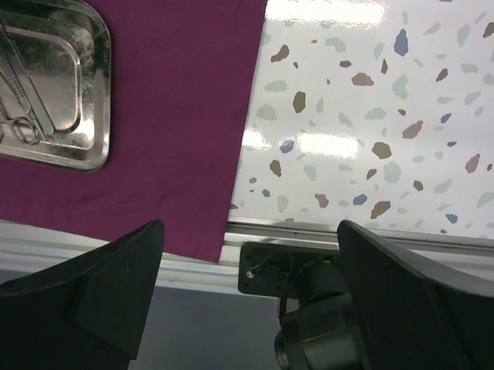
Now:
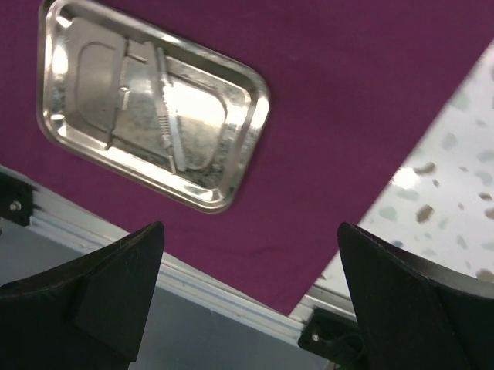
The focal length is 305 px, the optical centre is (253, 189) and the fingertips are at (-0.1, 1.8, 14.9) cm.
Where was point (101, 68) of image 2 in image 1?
out of view
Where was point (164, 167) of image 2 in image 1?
[34, 137]
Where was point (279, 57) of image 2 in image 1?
out of view
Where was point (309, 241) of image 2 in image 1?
[206, 170]
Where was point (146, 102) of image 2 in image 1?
out of view
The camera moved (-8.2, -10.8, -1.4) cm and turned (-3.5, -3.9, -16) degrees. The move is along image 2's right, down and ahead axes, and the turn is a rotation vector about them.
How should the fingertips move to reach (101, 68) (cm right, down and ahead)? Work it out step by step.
In image 1: out of view, so can't triangulate
Depth ~ 31.3 cm
Right of the camera ~ -15.8 cm
Down from the camera ~ -12.6 cm
Offset = (right, down, depth) - fingertips = (-15.8, -12.6, 31.3) - (-0.1, 1.8, 14.9) = (-15.7, -14.4, 16.4) cm
Between the fingers? no
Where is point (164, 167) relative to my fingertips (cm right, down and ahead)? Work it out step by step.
In image 1: (34, 137)
Lens distortion: small
With the camera's turn undone = (34, 137) rotated by (3.5, 3.9, 16) degrees = (85, 66)
Shift in y = 66 - 167 = -101 px
Pixels from centre = 66 - 189 = -123 px
Depth = (focal length * move down - pixels from centre * move ahead) / shift = (305 * (-10.8) - (-123) * (-1.4)) / (-101) = (-3294 - 172.2) / (-101) = -3466.2 / (-101) = 34.3 cm
Right of the camera = (x - centre x) * depth / focal length = (164 - 253) * 34.3 / 305 = -10.0 cm
Down from the camera = (y - centre y) * depth / focal length = (167 - 189) * 34.3 / 305 = -2.5 cm
Offset = (right, down, depth) - fingertips = (-10.0, -2.5, 34.3) - (-0.1, 1.8, 14.9) = (-9.9, -4.3, 19.4) cm
Between the fingers? no
